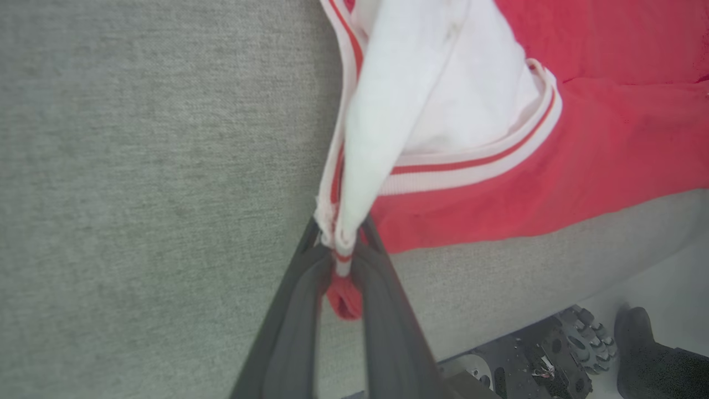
The surface at [219, 345] is it farther from camera than the surface at [632, 163]? -> Nope
How far does the surface at [96, 45] lie from the point of view of this shot, in cm? Number only. -> 9.7
The surface at [610, 244] or the surface at [217, 73]: which one is nearer the camera? -> surface at [217, 73]
How far from the camera would you say the surface at [563, 304] is, in cm? Number only. -> 20.5
Find the depth of the surface at [542, 309]. Measure in cm. Number only. -> 19.6
How far is the surface at [632, 163] from the surface at [217, 73], in cm? Number only. -> 25.7
